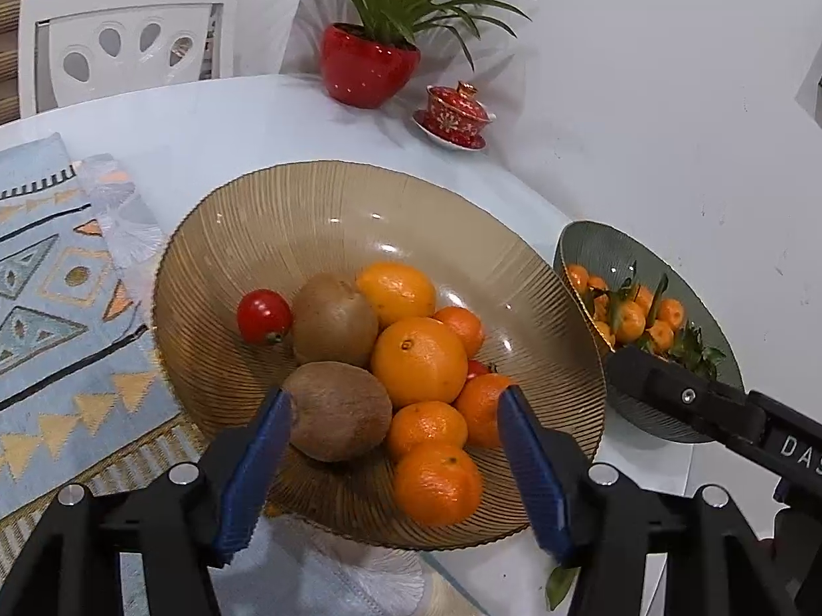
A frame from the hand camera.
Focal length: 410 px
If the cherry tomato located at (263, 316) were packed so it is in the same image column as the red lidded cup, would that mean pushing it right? yes
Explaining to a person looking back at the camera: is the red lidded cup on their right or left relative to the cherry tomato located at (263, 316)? left
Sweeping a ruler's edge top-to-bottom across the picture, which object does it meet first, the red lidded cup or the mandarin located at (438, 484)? the red lidded cup
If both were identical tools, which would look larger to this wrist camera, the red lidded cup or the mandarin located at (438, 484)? the mandarin
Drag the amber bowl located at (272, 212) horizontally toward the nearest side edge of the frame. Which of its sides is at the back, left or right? right
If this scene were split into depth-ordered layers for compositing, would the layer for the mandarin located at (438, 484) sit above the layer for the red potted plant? yes
